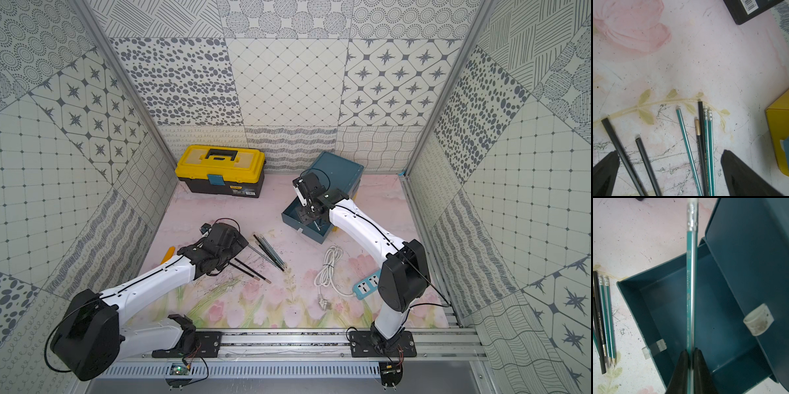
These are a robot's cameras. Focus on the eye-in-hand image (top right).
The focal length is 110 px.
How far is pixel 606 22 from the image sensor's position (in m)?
0.123

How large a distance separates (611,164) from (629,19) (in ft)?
0.551

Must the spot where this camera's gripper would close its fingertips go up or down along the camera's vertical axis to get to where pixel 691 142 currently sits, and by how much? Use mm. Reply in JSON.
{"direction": "down", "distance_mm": 25}

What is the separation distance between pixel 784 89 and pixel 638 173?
46.1 centimetres

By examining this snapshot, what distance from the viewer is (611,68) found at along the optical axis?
0.127 metres

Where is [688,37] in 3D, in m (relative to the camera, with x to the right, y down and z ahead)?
(-0.006, -0.103, 0.199)

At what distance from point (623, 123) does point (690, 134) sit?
0.112 metres

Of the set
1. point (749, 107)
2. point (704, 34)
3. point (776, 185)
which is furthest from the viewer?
point (776, 185)

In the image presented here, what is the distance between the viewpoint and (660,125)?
0.544 feet

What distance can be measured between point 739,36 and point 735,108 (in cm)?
16.0

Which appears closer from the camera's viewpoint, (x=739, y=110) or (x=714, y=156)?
(x=714, y=156)

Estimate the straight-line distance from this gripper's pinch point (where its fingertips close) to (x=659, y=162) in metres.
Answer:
0.088

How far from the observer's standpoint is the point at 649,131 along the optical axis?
0.156m

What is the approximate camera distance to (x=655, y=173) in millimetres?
160

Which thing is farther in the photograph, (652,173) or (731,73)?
(731,73)

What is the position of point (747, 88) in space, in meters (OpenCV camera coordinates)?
(0.132, -0.021, 0.296)

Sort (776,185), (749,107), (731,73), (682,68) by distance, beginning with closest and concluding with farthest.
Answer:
(682,68)
(731,73)
(749,107)
(776,185)

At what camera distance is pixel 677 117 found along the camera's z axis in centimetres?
18.2

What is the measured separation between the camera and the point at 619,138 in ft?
0.432

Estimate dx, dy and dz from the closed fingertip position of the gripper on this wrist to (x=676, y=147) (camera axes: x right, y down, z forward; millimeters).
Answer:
(-7, 28, 86)

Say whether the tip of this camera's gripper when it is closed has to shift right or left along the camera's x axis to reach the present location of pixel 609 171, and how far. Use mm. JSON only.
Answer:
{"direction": "left", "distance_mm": 43}

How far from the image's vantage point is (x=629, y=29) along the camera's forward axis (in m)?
0.140

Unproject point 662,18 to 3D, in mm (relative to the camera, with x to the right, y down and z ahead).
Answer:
(-47, -121, 170)

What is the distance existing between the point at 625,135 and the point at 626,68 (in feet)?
0.284

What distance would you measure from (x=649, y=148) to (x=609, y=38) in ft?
0.503

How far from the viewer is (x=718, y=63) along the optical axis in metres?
0.241
